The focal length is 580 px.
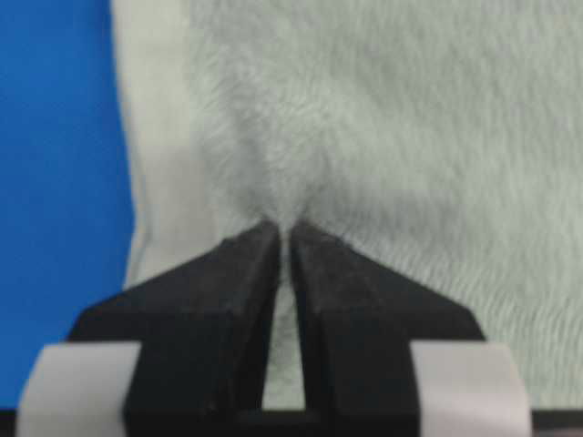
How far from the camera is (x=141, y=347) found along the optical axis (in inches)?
2.88

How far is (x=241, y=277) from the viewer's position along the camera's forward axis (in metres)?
0.098

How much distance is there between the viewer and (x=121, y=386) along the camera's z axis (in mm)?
66

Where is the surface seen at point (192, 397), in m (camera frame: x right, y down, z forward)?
(-0.010, 0.020, 0.065)

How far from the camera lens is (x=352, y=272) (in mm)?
102

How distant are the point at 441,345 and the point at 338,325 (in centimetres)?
1.4

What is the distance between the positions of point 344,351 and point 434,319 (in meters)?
0.015

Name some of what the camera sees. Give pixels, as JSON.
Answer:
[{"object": "towel", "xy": [383, 118]}]

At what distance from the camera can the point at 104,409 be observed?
64mm

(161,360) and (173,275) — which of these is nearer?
(161,360)

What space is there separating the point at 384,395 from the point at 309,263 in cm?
4.4

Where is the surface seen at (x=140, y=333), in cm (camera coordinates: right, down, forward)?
(-1.8, 1.6, 7.6)

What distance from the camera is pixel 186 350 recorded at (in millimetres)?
72

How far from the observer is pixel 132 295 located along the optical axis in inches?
3.47

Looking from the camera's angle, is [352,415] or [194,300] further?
[194,300]

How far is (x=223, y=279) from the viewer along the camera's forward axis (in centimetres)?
9.6
